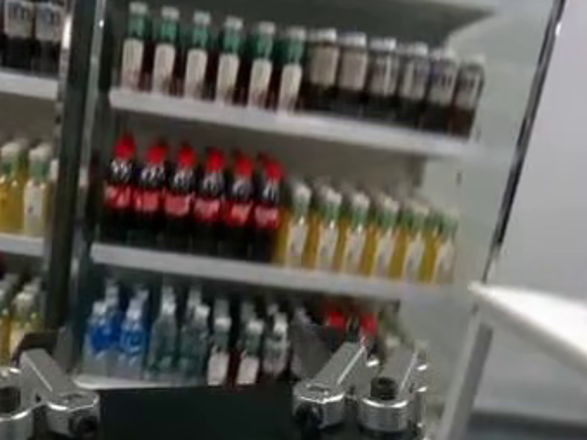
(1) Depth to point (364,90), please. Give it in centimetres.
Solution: 142
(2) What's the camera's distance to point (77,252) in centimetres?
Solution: 121
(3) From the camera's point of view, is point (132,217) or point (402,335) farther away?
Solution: point (402,335)
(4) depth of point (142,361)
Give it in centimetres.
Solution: 136
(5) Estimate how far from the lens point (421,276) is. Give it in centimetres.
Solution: 148
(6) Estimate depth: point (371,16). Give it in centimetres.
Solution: 159
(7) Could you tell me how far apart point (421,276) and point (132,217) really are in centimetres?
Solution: 72
